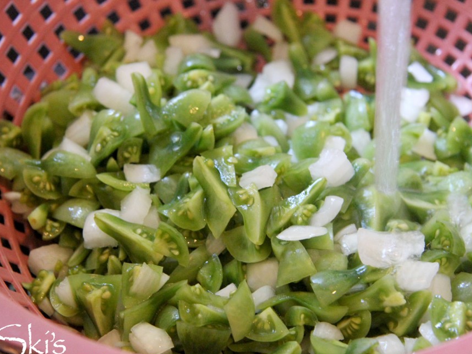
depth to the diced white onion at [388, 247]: 30.2 centimetres.
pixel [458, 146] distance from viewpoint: 36.5 centimetres.
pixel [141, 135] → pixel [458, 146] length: 14.4 centimetres.
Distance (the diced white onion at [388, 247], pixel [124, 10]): 18.9 centimetres.
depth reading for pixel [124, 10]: 40.2 centimetres.
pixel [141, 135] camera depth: 34.3 centimetres.
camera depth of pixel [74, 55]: 39.7 centimetres.
